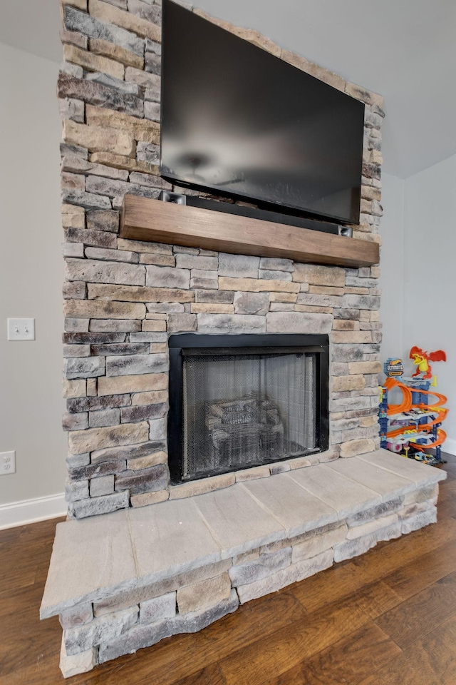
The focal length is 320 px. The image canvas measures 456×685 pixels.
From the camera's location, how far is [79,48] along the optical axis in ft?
3.84

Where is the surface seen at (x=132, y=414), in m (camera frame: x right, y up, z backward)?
(-0.38, -0.29, -1.27)

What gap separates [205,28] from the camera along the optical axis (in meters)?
1.35

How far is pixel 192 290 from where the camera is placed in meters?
1.38

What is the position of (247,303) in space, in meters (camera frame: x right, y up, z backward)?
(0.09, 0.18, -1.50)

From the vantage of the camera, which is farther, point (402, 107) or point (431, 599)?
point (402, 107)

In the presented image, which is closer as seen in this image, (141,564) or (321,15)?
(141,564)

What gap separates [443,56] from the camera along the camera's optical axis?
5.67 feet

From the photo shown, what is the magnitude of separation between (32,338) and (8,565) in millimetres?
1017

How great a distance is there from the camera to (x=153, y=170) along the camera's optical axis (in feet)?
4.27

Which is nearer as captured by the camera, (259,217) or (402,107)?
(259,217)

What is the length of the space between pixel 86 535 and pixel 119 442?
1.04 ft

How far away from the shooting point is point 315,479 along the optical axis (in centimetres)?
155

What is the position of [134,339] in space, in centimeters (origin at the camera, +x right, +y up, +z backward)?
(-37, 1, -127)

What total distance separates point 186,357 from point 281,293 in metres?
0.57

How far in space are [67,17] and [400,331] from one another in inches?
122

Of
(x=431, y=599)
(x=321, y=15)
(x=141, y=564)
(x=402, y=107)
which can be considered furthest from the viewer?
(x=402, y=107)

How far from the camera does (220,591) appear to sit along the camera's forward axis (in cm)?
110

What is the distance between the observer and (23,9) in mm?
1385

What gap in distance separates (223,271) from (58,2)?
135cm

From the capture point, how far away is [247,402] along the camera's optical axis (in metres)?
1.62

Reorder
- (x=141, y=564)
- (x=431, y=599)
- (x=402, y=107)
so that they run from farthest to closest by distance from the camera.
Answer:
(x=402, y=107) > (x=431, y=599) > (x=141, y=564)

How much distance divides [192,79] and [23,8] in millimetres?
820
